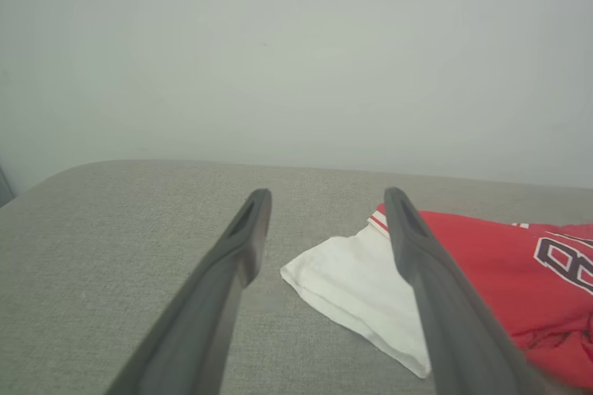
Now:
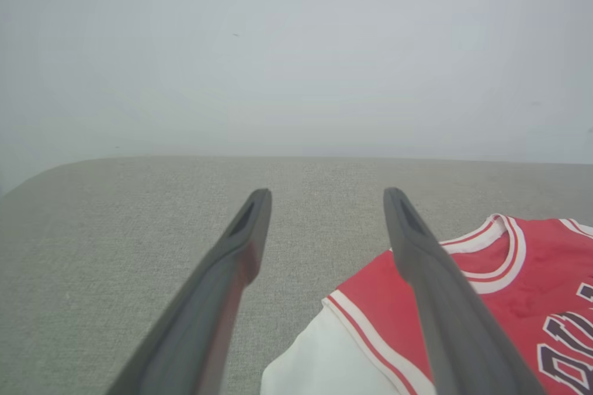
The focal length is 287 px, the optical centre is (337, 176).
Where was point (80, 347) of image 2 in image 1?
[93, 349]
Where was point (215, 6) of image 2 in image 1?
[245, 17]
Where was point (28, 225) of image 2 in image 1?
[49, 221]
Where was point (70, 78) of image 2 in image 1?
[100, 80]
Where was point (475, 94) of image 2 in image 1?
[498, 114]
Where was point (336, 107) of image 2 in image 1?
[357, 121]
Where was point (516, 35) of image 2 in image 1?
[542, 57]
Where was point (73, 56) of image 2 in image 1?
[105, 59]
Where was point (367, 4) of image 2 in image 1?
[394, 21]
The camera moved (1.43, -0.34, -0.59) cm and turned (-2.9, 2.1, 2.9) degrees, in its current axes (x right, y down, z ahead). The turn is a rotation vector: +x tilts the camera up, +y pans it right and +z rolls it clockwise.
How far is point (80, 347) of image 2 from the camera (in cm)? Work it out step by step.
In image 1: (93, 349)
Lens distortion: too large to triangulate
Depth by eye: about 19.3 cm
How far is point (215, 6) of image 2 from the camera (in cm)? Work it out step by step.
In image 1: (245, 17)
Lens distortion: small
Without the rotation = (245, 17) rotated by (2.9, -2.1, -2.9) degrees = (222, 1)
Parallax in x = 222 - 215 = 7 px, too small to triangulate
Depth by eye: about 48.1 cm
